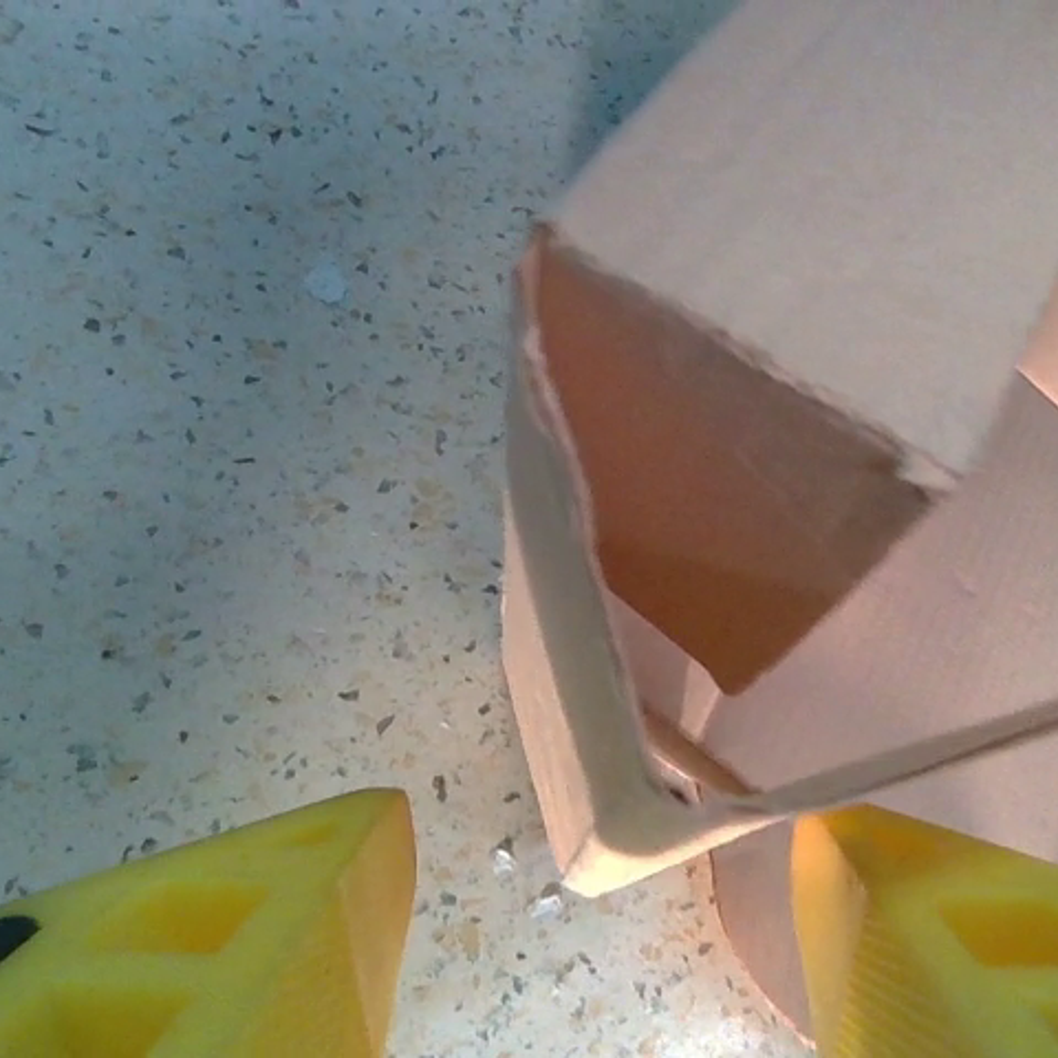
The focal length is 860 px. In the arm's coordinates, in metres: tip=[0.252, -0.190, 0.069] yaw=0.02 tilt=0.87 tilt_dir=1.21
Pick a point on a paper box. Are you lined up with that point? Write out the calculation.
Paper box: pixel (790, 285)
Going straight down, the gripper lands at: (463, 828)
Offset right in the picture ≈ -0.002 m
Offset up in the picture ≈ 0.044 m
Picture right, in the arm's axes = (cos(yaw), sin(yaw)) = (cos(0.02), sin(0.02)) = (1.000, 0.020)
Picture up, in the arm's axes = (-sin(yaw), cos(yaw)) = (-0.020, 1.000)
Move = offset right × picture right + offset up × picture up = -0.002 × (1.000, 0.020) + 0.044 × (-0.020, 1.000) = (-0.003, 0.044) m
Target = tip + move = (0.252, -0.190) + (-0.003, 0.044) = (0.249, -0.146) m
Length of the move = √((-0.003)² + 0.044²) = 0.044 m
Lined up (within 0.02 m)? 0.044 ≥ 0.02, so no
